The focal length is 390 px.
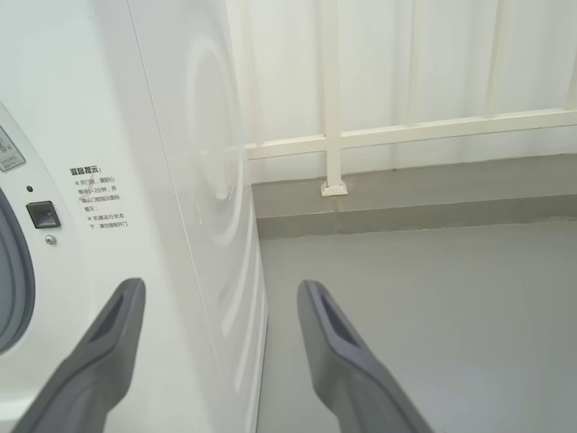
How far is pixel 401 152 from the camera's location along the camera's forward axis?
49.27 inches

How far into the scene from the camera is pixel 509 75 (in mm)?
1075

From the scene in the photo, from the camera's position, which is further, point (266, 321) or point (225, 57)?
point (266, 321)

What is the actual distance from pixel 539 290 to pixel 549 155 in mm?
553

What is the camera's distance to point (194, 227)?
337mm

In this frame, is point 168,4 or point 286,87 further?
point 286,87

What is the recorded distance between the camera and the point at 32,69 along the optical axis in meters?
0.200

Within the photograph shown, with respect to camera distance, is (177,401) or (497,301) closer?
(177,401)

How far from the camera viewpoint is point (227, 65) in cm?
54.6

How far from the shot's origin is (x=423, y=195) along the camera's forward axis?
113.4 centimetres

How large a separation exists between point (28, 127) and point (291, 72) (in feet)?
2.967

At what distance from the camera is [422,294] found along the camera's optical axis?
875mm

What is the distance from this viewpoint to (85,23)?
19.0cm

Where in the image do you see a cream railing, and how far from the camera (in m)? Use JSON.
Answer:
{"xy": [455, 122], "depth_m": 1.081}

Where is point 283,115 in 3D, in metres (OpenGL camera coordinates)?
(-0.018, 0.277, -1.101)

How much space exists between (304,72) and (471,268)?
2.011ft

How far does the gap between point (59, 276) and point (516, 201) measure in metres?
1.080

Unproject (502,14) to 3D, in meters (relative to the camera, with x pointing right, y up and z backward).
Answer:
(0.481, 0.461, -0.996)
